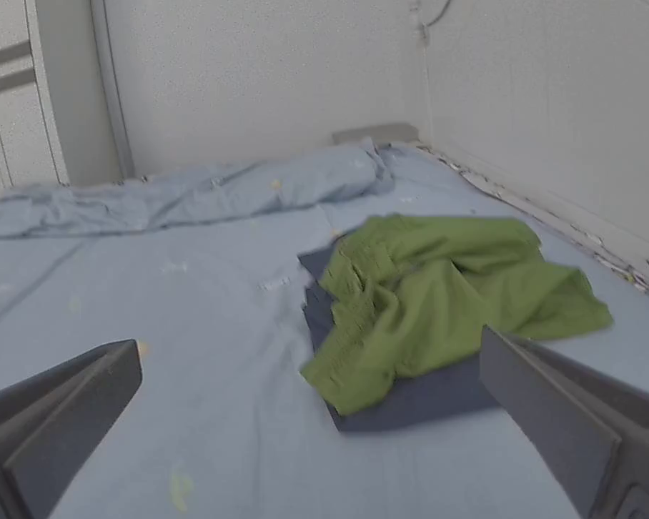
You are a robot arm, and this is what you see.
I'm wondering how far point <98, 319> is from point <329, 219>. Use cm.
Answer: I get 51.7 centimeters.
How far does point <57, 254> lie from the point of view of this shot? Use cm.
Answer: Looks like 80.9 centimeters.
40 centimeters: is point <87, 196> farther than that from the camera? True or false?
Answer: True.
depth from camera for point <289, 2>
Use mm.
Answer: I'd say 1488 millimeters.
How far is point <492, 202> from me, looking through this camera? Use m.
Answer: Its depth is about 0.802 meters.
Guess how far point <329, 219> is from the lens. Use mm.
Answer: The camera is 846 millimeters from point <329, 219>.
